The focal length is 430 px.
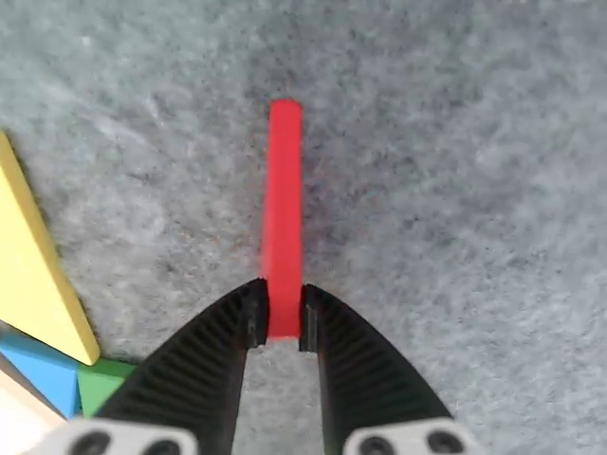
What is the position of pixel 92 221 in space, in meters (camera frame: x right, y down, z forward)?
(-0.070, 0.000, 0.148)

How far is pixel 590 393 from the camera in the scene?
17.2 centimetres

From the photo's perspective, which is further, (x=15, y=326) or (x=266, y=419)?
(x=266, y=419)

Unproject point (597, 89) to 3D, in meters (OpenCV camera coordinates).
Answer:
(0.080, -0.036, 0.115)

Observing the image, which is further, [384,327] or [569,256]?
[384,327]

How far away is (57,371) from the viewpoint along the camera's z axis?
6.84 inches

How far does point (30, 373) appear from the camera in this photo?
177 millimetres

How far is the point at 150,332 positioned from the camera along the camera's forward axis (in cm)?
17.1

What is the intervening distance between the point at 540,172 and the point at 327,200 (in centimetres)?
6.4

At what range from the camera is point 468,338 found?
16.2 centimetres

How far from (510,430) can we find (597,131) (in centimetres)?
13.3

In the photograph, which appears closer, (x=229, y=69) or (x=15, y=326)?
(x=229, y=69)

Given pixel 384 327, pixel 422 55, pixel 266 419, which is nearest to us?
pixel 422 55

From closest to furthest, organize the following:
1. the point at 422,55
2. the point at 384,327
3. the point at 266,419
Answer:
the point at 422,55, the point at 384,327, the point at 266,419

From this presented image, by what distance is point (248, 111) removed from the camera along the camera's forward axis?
0.412 ft

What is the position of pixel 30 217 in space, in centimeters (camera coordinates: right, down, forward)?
(-9.0, -0.2, 14.6)

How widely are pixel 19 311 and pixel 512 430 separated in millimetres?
207

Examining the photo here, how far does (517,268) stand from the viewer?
0.479 ft

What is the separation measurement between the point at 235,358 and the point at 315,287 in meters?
0.034

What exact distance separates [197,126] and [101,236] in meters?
0.056

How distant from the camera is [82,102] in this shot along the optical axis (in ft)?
0.417

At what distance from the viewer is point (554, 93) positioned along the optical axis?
117 millimetres

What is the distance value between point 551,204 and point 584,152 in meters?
0.018
